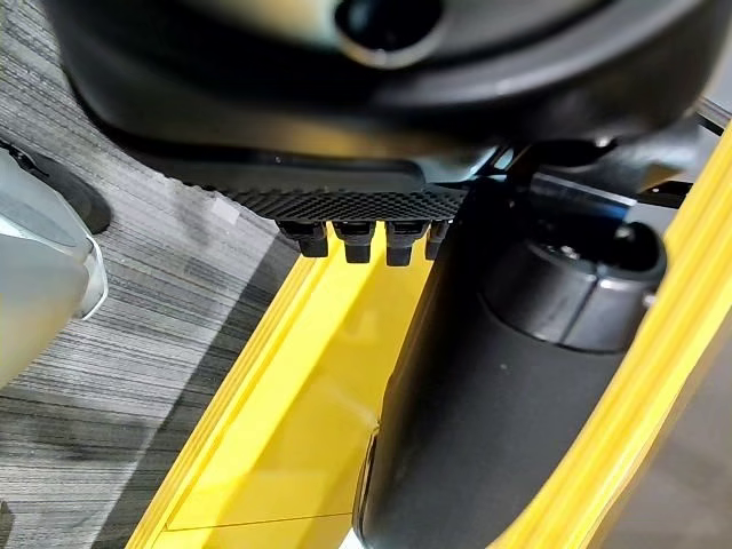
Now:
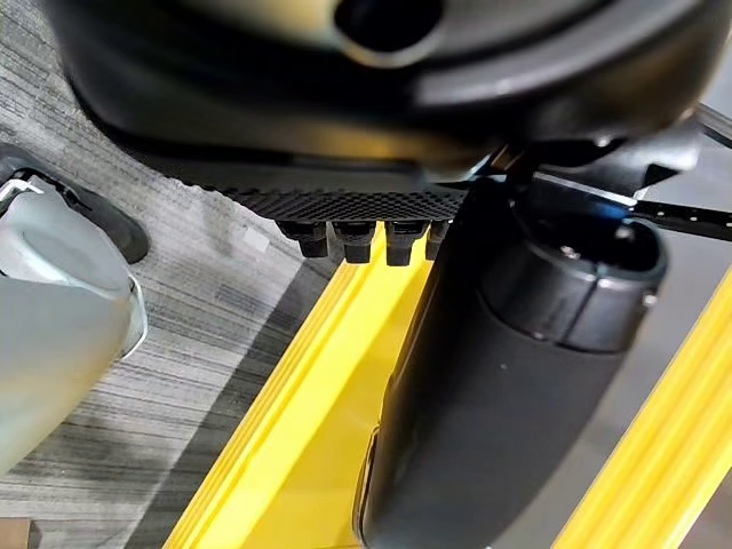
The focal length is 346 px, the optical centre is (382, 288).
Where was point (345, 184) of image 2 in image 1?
on the gripper
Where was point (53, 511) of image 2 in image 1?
[24, 493]
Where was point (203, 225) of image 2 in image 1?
[167, 195]
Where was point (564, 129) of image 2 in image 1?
on the gripper
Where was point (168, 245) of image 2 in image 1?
[132, 215]
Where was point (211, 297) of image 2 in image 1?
[180, 271]
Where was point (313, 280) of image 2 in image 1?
[286, 254]
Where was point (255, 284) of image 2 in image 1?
[226, 258]
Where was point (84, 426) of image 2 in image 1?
[52, 404]
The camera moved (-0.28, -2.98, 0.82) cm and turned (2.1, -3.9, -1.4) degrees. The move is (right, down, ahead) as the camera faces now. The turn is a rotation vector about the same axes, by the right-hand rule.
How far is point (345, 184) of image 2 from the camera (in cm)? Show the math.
Same point in image 1: it moves with the camera, so can't triangulate
Depth by eye ≈ 6.8 cm
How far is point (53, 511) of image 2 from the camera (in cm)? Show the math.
Same point in image 1: (24, 493)
Lens distortion: too large to triangulate
Depth by eye ≈ 53.5 cm
